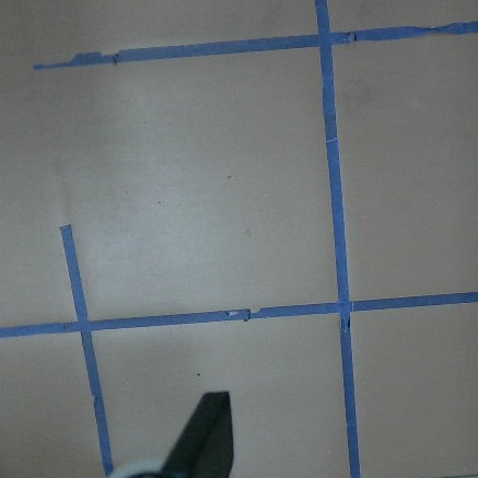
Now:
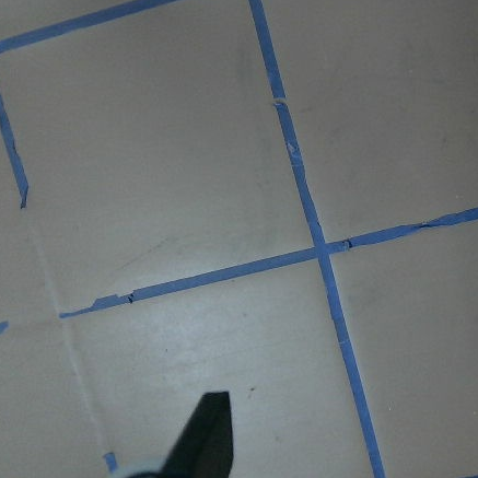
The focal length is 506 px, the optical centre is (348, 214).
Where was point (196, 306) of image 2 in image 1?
[184, 78]
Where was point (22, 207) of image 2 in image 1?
out of view
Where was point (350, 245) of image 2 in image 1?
[355, 38]
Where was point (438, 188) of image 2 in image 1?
out of view
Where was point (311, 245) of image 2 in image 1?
[315, 31]
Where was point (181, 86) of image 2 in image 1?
out of view
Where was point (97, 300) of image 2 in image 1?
[78, 55]
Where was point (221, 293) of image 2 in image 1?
[213, 68]
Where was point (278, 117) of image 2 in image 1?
out of view
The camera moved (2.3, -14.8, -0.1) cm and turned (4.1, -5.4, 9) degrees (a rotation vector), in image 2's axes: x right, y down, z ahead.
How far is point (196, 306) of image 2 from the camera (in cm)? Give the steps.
Match in image 1: (184, 78)
Lens distortion: small
With the camera's turn undone = (184, 78) rotated by (-4.1, 5.4, -9) degrees = (222, 142)
Shift in y = 142 - 306 = -164 px
Pixels from centre = 142 - 214 = -72 px
Depth = (focal length · move down - pixels from centre · move ahead) / shift = (506 · (-14.8) - (-72) · (-0.1)) / (-164) = (-7488.8 - 7.2) / (-164) = -7496 / (-164) = 45.7 cm
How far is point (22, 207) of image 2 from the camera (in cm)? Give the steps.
Match in image 1: out of view, so can't triangulate
Depth ≈ 45.0 cm
